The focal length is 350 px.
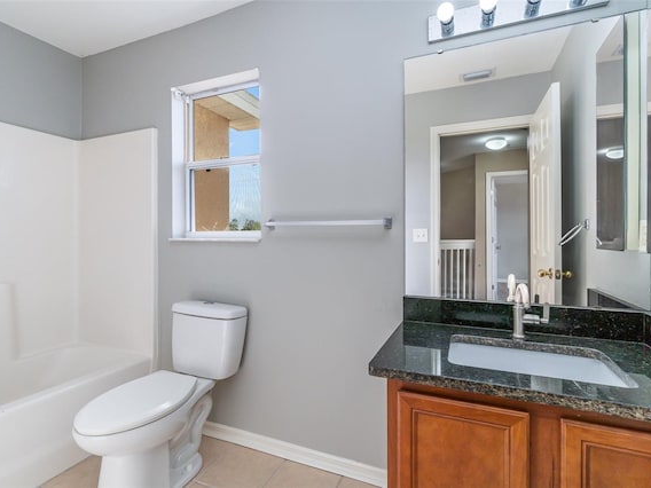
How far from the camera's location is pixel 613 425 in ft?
2.60

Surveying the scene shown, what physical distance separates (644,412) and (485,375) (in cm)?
31

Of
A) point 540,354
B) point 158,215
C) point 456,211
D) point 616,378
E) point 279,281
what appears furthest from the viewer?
point 158,215

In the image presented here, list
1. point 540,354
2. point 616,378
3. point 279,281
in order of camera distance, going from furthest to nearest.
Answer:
point 279,281, point 540,354, point 616,378

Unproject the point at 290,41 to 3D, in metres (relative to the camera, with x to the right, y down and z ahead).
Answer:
(-0.18, -1.04, 1.81)

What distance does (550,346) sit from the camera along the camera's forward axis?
119cm

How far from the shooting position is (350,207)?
1693 mm

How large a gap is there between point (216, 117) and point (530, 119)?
1.78 metres

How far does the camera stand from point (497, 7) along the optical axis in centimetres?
140

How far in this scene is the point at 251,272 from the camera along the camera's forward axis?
6.32 feet

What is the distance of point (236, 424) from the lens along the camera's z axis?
1999 mm

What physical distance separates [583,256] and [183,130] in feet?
7.34

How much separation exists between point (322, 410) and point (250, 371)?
1.50 ft

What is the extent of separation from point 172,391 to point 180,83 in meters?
1.74

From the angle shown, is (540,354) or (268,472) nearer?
(540,354)

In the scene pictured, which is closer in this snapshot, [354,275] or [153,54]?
[354,275]

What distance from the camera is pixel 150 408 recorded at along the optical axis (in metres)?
1.43

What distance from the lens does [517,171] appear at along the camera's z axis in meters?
1.39

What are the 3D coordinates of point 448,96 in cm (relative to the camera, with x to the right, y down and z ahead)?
(53, -63, 151)

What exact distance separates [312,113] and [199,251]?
3.35 ft

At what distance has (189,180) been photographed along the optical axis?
2.26 metres

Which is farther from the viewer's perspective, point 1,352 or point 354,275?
point 1,352

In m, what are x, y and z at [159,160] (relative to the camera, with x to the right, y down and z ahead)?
(-1.03, -0.52, 2.19)
